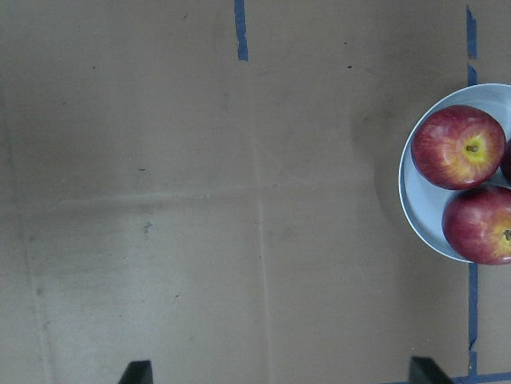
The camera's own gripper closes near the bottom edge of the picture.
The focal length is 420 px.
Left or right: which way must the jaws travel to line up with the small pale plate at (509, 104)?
Right
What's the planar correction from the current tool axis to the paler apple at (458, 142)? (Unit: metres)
Right: 0.173m and up: 0.102m
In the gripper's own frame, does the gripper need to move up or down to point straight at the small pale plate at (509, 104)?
Up
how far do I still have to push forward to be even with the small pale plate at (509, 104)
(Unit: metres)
0.286m
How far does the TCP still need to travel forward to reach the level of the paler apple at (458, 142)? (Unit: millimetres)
223mm
